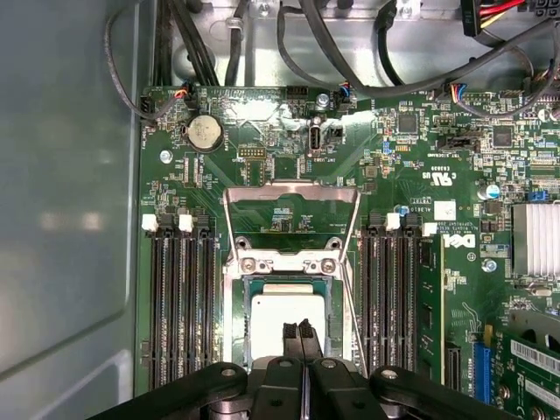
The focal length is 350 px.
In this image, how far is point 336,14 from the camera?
0.226 metres

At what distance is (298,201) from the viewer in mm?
207

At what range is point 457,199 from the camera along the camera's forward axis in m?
0.208

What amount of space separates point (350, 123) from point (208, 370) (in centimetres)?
16.1

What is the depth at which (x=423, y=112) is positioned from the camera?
211mm

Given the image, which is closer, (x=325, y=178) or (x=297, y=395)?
(x=297, y=395)

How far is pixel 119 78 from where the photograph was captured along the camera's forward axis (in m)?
0.188

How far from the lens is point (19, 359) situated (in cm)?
11.7

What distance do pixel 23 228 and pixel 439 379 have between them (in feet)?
0.643

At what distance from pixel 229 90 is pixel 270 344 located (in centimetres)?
15.3

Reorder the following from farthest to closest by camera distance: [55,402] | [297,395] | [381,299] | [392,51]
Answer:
[392,51]
[381,299]
[55,402]
[297,395]

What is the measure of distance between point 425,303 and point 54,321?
179 millimetres

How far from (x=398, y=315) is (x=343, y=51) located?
170mm

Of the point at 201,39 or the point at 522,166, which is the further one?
the point at 201,39

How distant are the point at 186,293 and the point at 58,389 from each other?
79 mm

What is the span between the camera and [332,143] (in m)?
0.210

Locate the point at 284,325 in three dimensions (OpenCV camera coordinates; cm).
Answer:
(0.3, 5.0, 15.8)

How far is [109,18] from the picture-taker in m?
0.172

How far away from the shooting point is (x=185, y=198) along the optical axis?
20.9cm

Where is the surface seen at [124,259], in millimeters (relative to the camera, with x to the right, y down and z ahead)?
(-88, 24, 198)

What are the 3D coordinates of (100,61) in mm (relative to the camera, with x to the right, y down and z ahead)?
(-87, -76, 168)

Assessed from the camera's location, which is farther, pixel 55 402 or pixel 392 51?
pixel 392 51

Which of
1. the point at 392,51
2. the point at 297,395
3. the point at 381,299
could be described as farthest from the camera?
the point at 392,51
